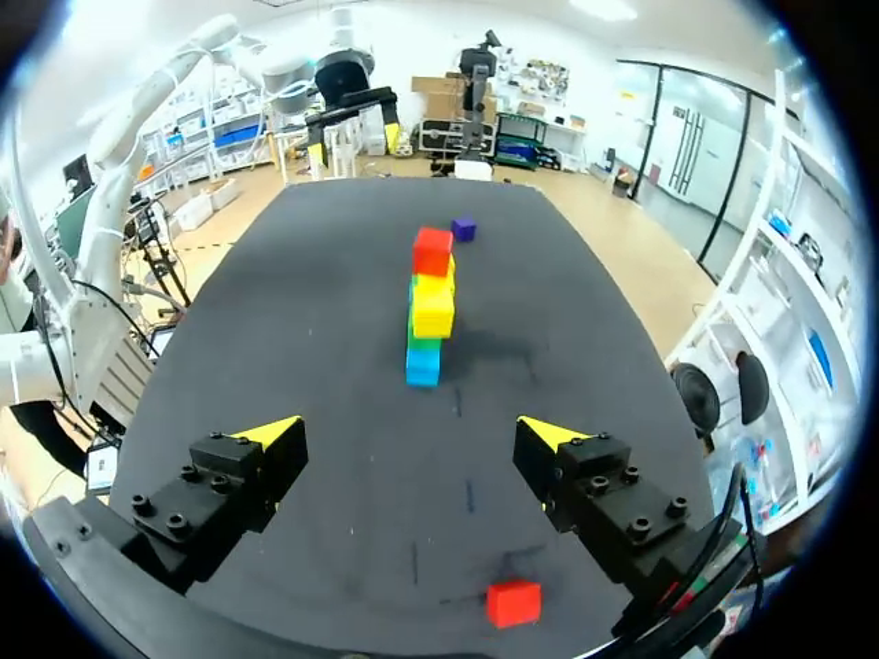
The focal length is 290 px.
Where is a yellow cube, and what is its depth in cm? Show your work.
Pixel: (431, 302)
Edge pixels: (433, 288), (433, 337)
Span in the image = 337 - 288 = 49 px
Physical span: about 3.9 cm
Depth = focal length * physical span / span in the image = 290 * 3.9 / 49 = 23.1 cm
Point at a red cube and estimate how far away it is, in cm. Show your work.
Pixel: (431, 250)
Edge pixels: (413, 249), (450, 254)
Span in the image = sqrt((450 - 413)^2 + (254 - 249)^2) = 37 px
Physical span: about 3.0 cm
Depth = focal length * physical span / span in the image = 290 * 3.0 / 37 = 23.5 cm
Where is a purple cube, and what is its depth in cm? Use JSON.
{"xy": [462, 227], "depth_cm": 44.1}
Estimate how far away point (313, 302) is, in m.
0.349
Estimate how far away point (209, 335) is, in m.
0.302
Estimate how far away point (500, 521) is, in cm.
18.2
